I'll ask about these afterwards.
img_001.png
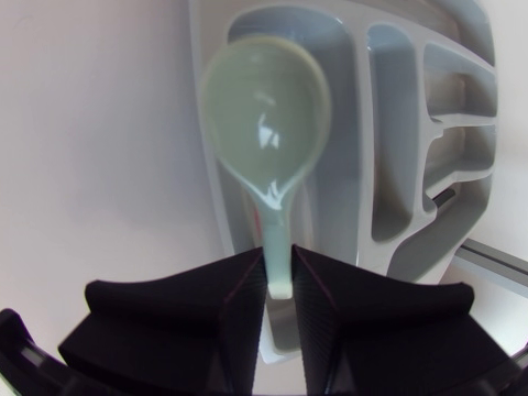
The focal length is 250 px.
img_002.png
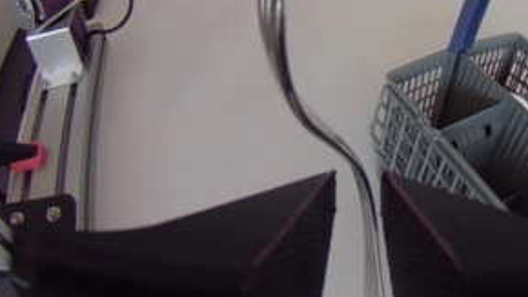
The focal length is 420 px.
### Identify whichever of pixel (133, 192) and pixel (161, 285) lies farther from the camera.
pixel (133, 192)

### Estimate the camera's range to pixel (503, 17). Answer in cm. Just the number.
52.4

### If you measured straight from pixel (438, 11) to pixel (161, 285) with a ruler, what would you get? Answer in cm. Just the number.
59.7

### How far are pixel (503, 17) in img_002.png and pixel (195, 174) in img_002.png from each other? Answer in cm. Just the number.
49.2

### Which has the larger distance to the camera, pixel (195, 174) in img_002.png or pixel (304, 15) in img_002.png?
pixel (304, 15) in img_002.png

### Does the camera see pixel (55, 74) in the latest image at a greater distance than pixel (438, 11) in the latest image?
No.

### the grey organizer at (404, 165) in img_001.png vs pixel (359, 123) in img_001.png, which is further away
grey organizer at (404, 165) in img_001.png

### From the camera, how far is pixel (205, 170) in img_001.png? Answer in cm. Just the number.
12.0

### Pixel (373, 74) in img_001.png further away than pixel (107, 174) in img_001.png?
Yes.

